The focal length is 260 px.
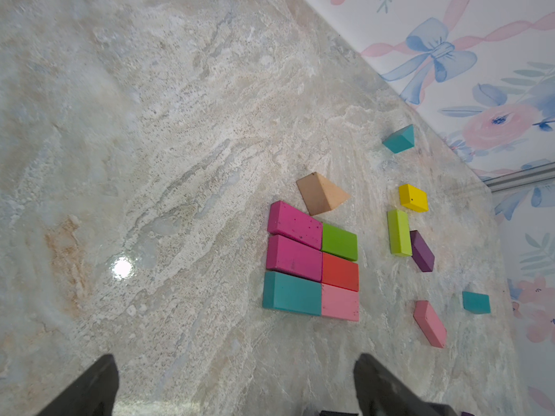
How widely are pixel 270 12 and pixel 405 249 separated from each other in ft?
1.120

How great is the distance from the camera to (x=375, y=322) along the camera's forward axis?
339mm

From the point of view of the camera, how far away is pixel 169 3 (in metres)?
0.237

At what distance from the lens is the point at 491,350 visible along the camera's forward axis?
22.32 inches

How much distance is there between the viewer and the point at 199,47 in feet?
0.816

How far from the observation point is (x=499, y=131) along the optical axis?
2.226 feet

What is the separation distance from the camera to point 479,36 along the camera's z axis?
0.492 metres

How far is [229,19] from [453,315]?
535mm

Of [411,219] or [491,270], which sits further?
[491,270]

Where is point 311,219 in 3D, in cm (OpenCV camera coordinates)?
(3.2, 1.1, 27.9)

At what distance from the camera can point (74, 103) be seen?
0.165 m

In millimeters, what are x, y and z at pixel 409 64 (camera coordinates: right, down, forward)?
(237, -246, 536)

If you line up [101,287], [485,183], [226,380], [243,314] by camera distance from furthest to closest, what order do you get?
[485,183], [243,314], [226,380], [101,287]

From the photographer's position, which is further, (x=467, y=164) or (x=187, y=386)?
(x=467, y=164)

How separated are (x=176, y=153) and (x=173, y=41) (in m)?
0.102

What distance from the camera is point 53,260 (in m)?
0.139

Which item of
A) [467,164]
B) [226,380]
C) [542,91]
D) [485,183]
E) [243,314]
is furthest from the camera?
[485,183]

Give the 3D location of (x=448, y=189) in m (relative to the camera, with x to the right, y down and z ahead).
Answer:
(0.345, -0.034, 0.606)

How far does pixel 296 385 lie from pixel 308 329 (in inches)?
1.85

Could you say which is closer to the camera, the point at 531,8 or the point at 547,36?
the point at 531,8

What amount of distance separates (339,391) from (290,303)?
0.112 meters

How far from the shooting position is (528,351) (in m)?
0.703

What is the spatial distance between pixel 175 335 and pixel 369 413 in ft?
0.453
